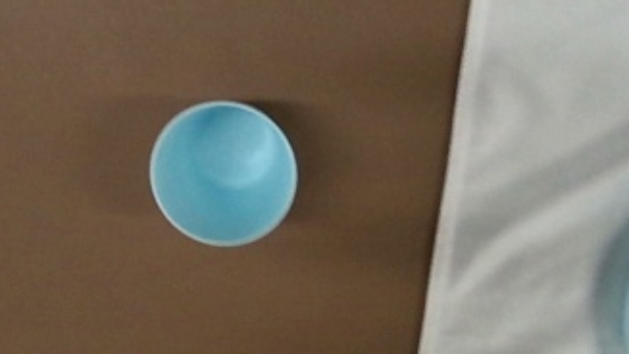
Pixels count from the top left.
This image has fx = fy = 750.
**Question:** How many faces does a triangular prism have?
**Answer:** Five faces

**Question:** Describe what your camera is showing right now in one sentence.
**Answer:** A round, light blue cup-like container with a pale rim sits on a plain brown surface, with a shiny whitish-grey cloth-like material to the right and part of something bluish at the right edge.

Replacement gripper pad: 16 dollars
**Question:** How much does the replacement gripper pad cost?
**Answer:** 16 dollars

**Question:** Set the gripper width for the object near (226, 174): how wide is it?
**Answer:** 8.3 centimetres

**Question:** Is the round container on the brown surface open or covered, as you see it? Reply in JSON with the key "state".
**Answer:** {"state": "open"}

